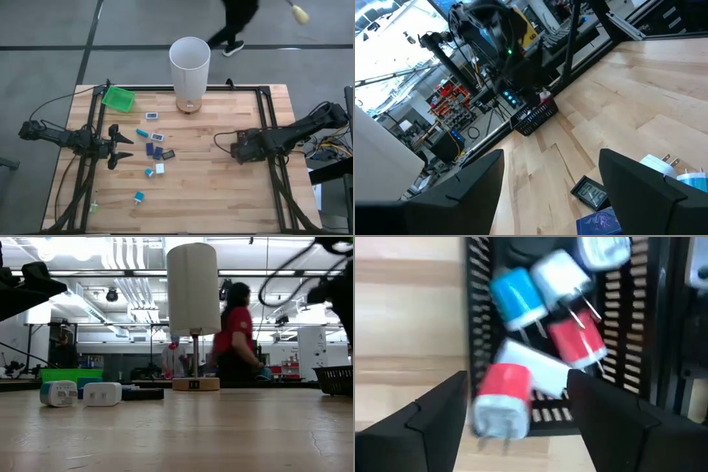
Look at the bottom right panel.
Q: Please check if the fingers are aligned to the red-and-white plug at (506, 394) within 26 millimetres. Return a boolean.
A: true
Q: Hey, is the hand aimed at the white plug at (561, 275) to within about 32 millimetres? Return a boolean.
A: false
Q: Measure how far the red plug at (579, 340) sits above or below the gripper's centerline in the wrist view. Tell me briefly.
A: About 1 millimetre up.
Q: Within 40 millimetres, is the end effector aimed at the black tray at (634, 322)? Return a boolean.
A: false
